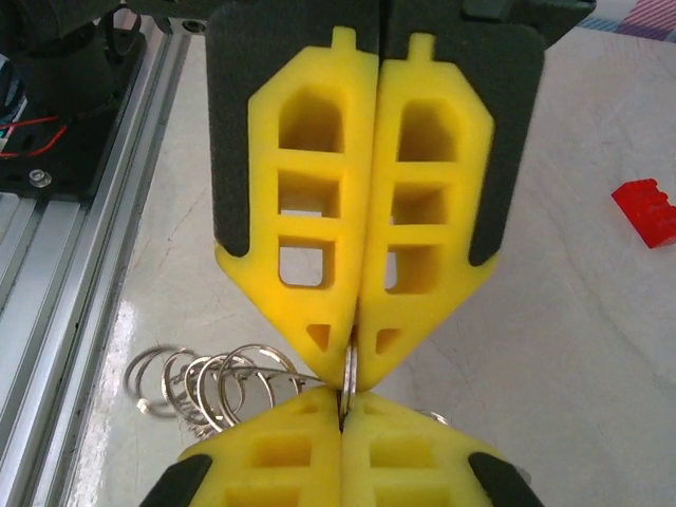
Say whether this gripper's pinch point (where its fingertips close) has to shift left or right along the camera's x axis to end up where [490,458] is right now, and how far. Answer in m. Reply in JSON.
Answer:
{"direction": "right", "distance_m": 0.022}

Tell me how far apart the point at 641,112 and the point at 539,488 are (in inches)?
17.77

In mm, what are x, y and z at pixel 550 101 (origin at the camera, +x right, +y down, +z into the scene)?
(245, -172, 464)

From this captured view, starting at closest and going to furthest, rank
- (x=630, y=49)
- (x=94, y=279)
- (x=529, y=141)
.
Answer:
(x=94, y=279) → (x=529, y=141) → (x=630, y=49)

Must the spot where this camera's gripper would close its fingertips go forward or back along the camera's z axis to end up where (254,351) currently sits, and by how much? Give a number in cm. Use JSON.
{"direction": "forward", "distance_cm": 18.0}

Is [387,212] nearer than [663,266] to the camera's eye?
Yes

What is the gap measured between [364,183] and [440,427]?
44mm

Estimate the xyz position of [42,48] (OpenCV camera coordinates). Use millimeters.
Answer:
(-193, -137, 273)

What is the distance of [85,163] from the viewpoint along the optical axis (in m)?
0.310

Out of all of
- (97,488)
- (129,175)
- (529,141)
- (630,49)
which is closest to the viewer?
(97,488)

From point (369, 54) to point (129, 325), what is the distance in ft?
0.846

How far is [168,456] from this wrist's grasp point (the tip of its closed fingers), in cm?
19.0

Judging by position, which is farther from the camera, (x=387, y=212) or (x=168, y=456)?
(x=168, y=456)

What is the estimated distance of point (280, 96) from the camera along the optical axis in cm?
6.6

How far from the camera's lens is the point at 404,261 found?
0.294ft

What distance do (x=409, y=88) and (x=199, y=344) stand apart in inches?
9.49

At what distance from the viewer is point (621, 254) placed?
368mm

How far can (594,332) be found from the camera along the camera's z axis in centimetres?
32.2

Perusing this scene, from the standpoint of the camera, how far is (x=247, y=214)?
0.232ft

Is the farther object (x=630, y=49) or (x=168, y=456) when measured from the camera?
(x=630, y=49)

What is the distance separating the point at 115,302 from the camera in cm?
27.8

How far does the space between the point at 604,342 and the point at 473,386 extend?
121mm

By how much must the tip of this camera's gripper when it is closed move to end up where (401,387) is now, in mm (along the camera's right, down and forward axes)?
(44, 53, 184)

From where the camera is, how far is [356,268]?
7.5 centimetres

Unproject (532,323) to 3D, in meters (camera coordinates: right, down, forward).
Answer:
(0.153, 0.053, 0.317)

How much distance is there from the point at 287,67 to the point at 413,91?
0.067ft

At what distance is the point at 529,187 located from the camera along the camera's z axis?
1.280 feet
